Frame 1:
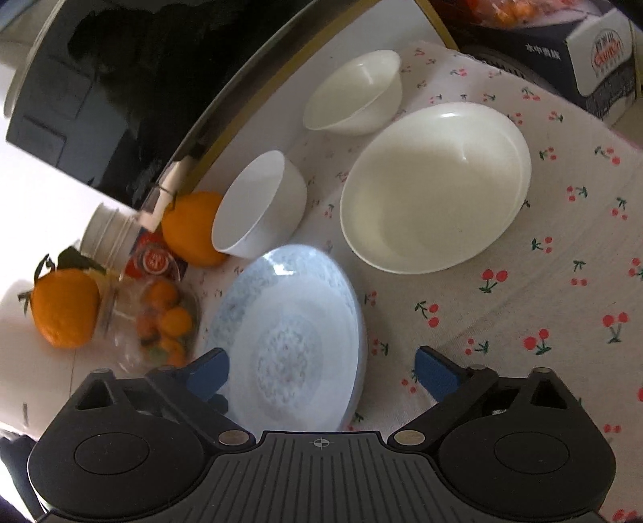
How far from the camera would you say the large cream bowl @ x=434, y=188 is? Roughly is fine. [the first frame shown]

187 millimeters

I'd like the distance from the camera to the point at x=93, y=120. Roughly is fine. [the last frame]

221 millimeters

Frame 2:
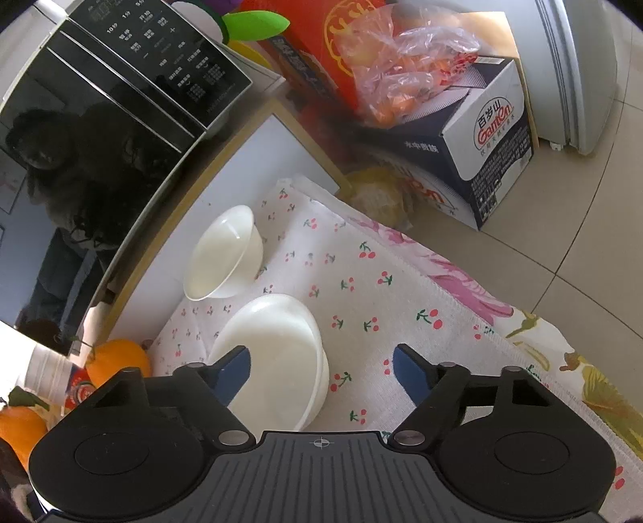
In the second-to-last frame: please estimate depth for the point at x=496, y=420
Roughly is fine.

57 millimeters

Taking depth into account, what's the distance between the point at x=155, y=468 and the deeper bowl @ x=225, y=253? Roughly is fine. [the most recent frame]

309 millimeters

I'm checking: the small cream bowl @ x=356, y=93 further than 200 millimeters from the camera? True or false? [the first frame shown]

true

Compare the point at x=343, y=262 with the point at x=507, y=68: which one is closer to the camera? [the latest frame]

the point at x=343, y=262

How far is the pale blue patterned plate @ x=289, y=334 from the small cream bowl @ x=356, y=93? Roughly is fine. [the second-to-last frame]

243 millimeters

